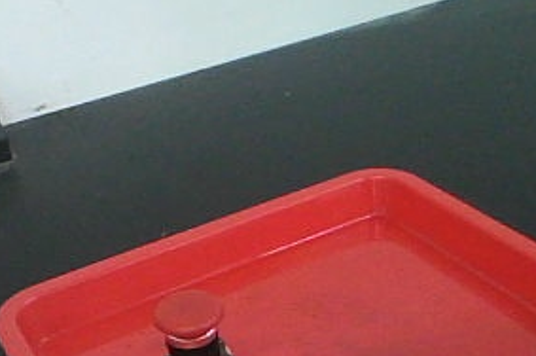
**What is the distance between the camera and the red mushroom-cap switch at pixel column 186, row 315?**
50.4 centimeters or so.

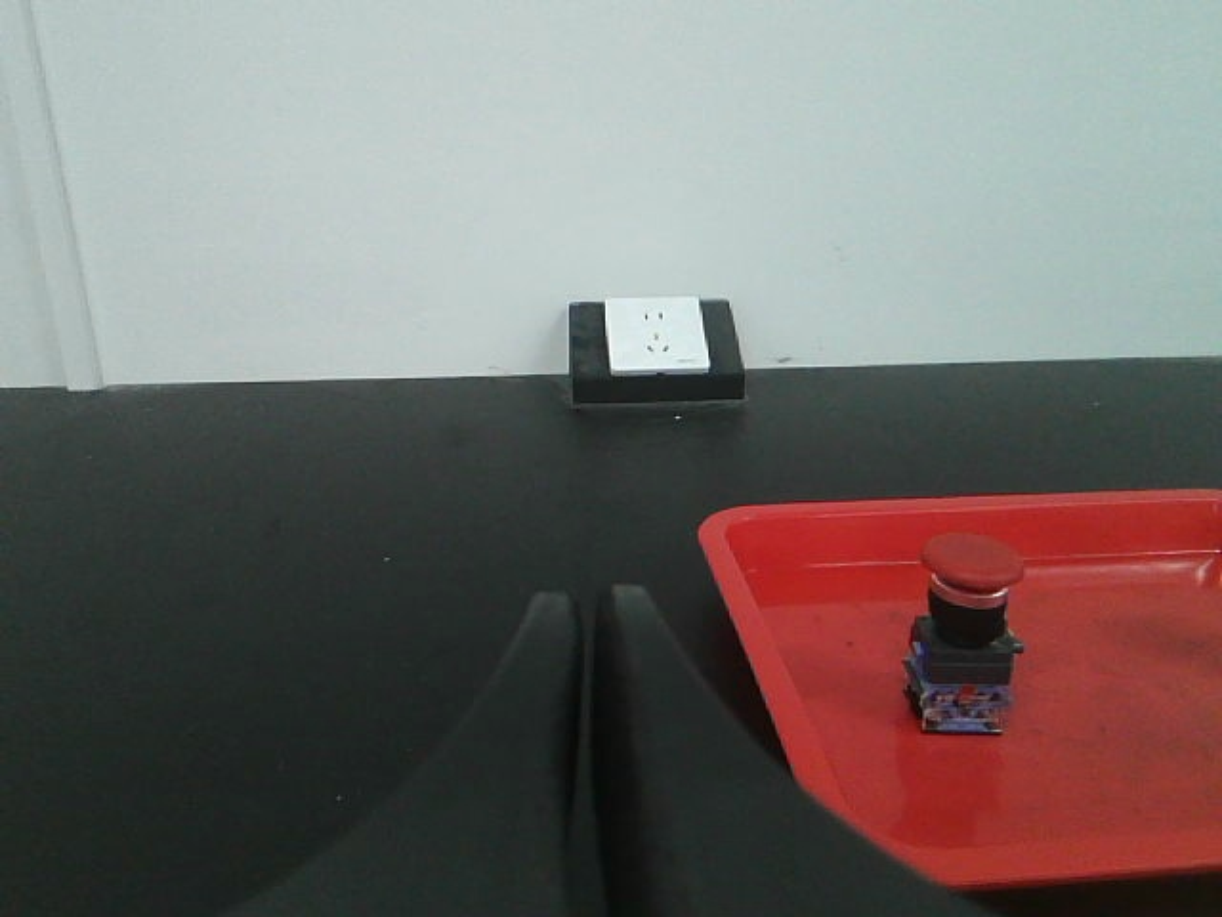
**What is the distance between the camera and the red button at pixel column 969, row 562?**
37.2 centimeters or so.

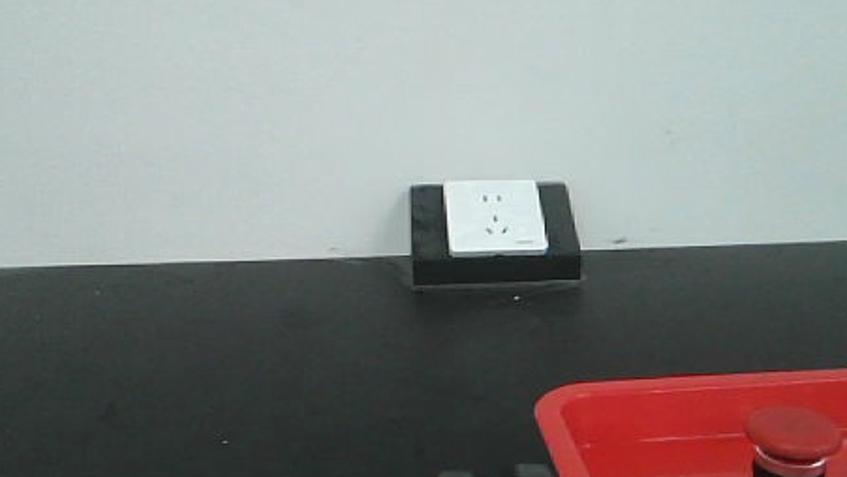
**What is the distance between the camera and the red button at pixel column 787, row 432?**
38.5 centimeters or so.

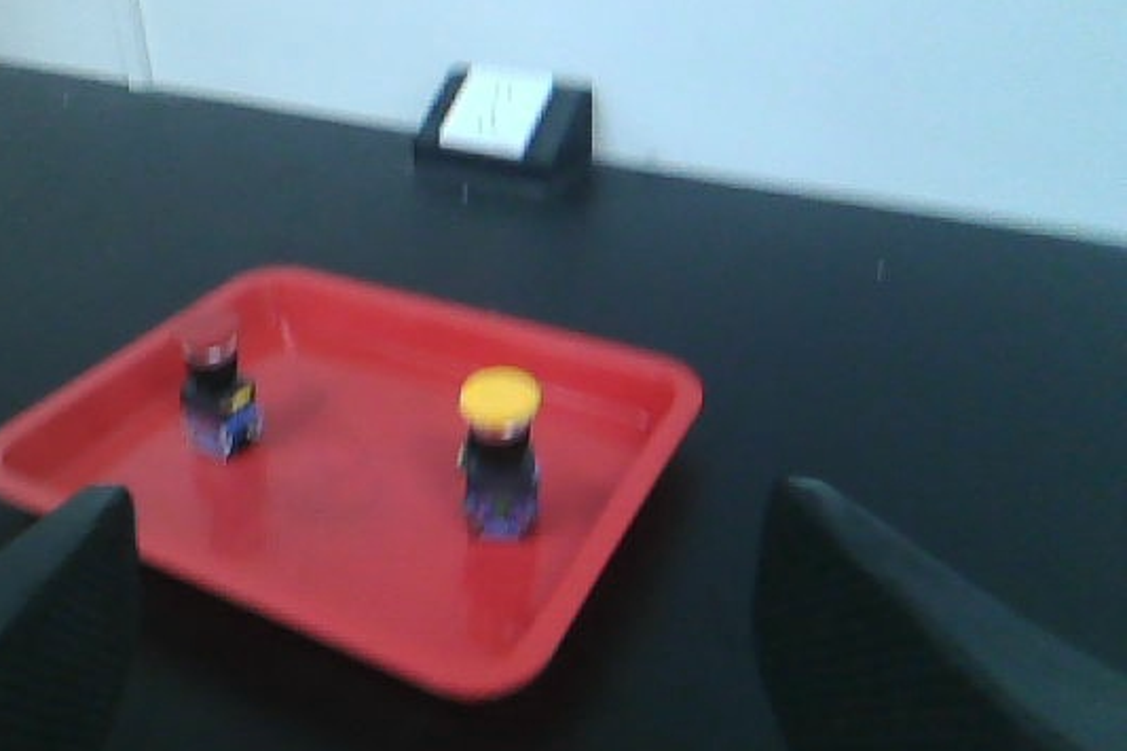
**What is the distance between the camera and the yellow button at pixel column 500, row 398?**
49.3 centimeters or so.

